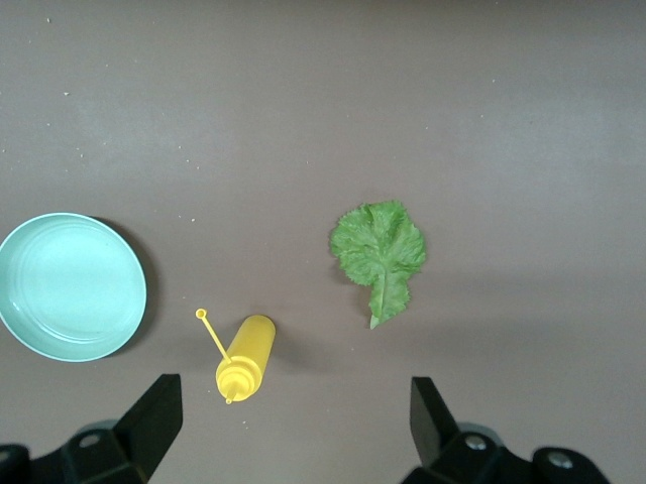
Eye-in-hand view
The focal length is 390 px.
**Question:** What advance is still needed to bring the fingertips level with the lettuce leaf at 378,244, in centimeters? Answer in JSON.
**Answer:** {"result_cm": 35.2}

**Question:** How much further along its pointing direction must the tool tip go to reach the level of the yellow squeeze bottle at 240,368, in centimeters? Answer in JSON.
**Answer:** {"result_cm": 21.6}

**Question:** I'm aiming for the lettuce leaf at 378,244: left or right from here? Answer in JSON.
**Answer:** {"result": "right"}

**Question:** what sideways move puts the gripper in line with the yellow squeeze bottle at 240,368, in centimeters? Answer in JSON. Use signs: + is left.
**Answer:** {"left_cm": 7.2}

